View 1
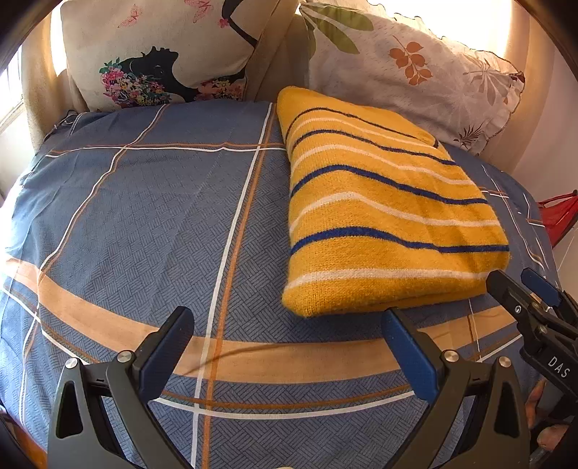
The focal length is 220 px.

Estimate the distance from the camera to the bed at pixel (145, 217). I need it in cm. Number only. 16.5
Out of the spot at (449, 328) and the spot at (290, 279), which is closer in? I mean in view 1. spot at (290, 279)
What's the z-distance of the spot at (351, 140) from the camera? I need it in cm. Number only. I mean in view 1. 14.7
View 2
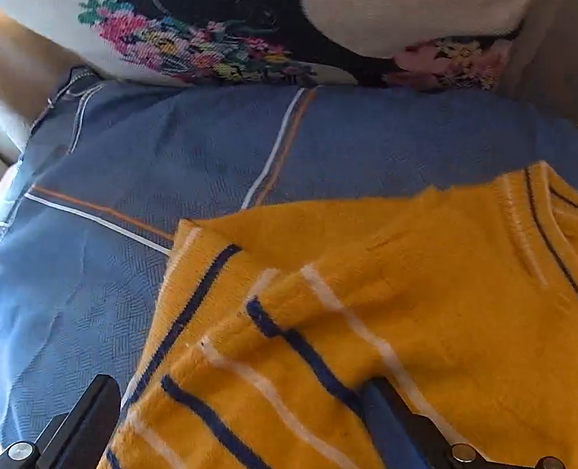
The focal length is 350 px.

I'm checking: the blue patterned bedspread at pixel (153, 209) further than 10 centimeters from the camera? yes
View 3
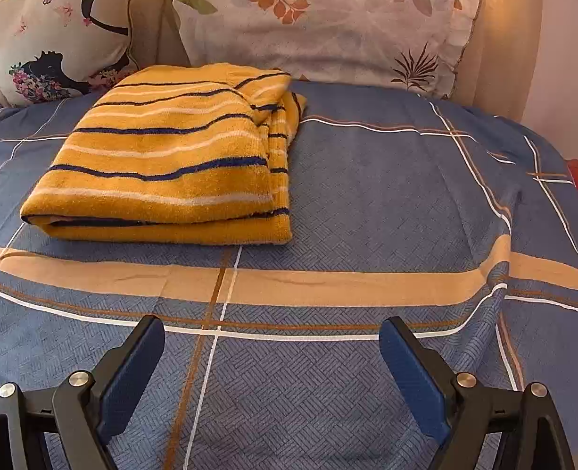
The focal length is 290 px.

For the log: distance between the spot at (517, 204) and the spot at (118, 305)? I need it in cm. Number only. 37.0
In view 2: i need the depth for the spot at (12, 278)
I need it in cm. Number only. 22.7
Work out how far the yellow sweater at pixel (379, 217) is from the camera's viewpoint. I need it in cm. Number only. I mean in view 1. 12.0
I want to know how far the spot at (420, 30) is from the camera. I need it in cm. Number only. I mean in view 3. 32.3
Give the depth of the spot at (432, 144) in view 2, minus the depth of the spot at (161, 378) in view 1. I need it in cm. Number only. 10.2
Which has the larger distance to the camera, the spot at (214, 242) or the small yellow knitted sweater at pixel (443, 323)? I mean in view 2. spot at (214, 242)
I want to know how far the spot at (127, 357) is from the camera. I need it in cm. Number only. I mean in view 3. 7.6
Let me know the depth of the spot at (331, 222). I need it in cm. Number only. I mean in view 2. 14.5
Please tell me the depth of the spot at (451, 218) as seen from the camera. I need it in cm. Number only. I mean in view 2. 13.0
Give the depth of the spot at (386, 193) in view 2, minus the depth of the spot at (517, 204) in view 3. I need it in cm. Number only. -7.6
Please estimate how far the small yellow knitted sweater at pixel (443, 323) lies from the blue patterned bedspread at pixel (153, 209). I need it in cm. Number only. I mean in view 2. 16.9
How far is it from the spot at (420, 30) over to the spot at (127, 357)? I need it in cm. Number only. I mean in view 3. 49.3
